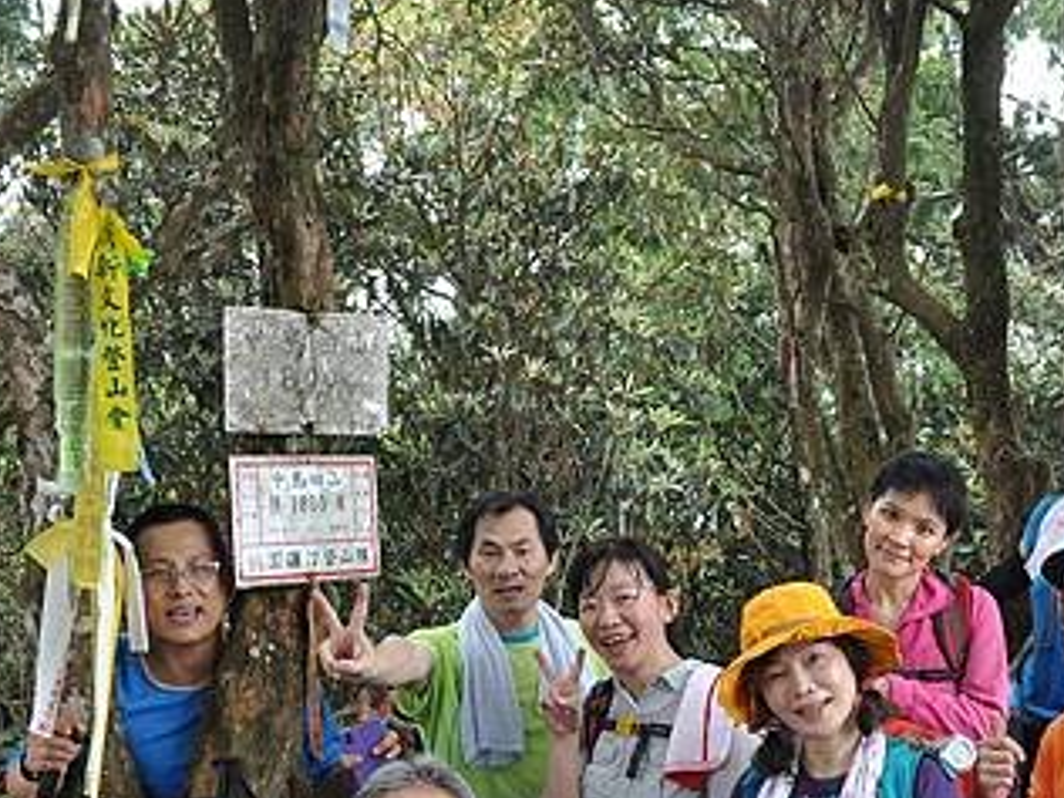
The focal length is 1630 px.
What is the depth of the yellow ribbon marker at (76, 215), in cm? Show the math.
Edge pixels: (99, 154), (66, 273)
Actual span across the line of sight ≈ 25.2 cm
Span in pixels = sqrt((99 - 66)^2 + (273 - 154)^2) = 123 px
Depth = focal length * actual span / span in pixels = 1630 * 25.2 / 123 = 334.0 cm
